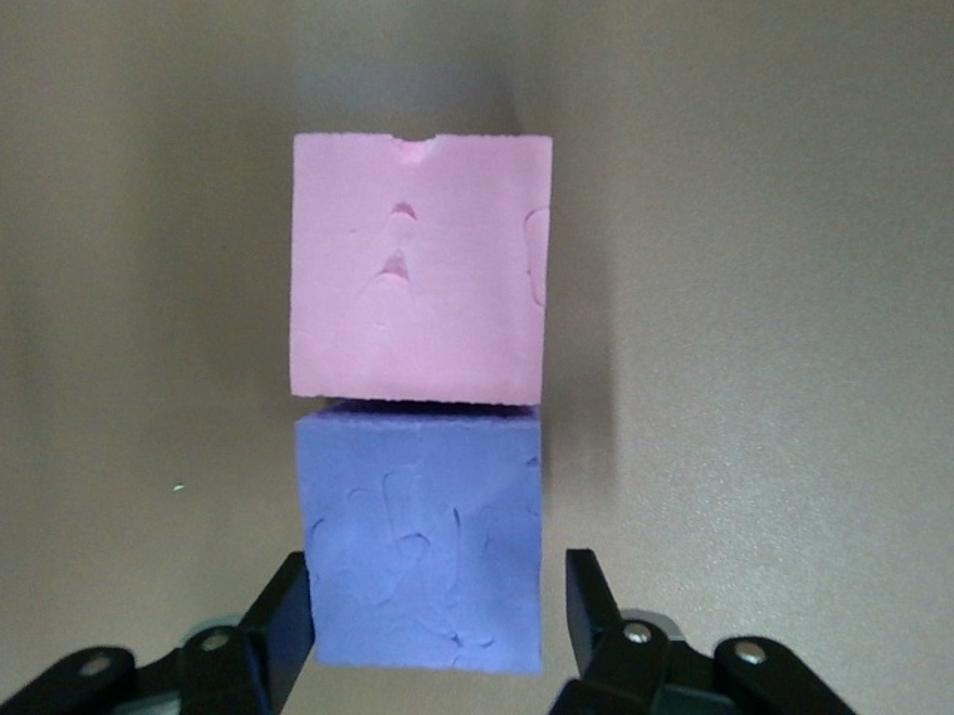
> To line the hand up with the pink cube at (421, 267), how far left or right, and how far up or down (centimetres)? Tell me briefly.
0.3 cm left and 8.4 cm up.
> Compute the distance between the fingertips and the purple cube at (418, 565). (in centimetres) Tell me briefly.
About 2.7 cm from the purple cube at (418, 565).
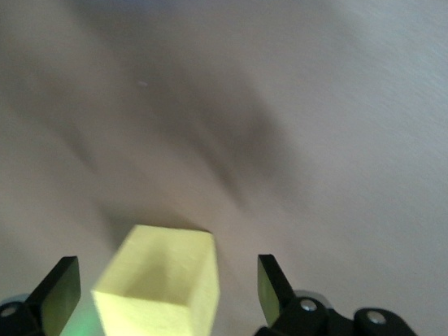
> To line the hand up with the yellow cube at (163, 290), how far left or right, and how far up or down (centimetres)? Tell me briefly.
0.3 cm left and 1.9 cm down.
